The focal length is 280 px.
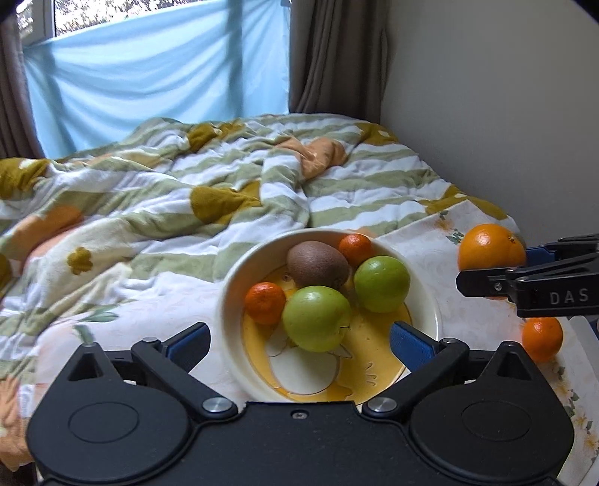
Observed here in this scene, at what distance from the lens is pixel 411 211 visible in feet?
1.94

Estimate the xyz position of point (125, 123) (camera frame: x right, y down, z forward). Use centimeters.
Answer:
(-82.7, -65.3, 101.7)

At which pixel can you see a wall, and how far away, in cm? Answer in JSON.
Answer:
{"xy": [505, 94], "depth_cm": 56.4}

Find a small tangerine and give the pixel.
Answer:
(541, 338)

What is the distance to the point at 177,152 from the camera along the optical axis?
824 millimetres

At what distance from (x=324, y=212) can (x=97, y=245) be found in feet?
1.75

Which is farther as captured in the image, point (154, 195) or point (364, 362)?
point (154, 195)

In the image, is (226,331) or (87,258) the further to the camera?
(87,258)

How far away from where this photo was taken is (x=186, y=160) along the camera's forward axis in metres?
0.82

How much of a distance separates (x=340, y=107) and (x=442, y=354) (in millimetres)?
1399

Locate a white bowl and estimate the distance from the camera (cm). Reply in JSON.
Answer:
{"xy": [232, 299], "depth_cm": 23.6}

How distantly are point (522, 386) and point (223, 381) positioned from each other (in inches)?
8.32

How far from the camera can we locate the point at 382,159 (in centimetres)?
82.8

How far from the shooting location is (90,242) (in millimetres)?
493

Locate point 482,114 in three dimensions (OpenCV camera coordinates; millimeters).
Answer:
(602, -486, 683)

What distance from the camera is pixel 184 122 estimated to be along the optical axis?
1142mm

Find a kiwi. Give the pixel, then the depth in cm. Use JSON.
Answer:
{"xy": [317, 264], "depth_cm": 24.8}

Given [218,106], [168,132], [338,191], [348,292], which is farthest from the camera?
[218,106]

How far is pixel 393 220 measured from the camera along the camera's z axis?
578 mm

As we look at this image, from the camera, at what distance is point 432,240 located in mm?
348

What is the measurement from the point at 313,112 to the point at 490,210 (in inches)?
38.57
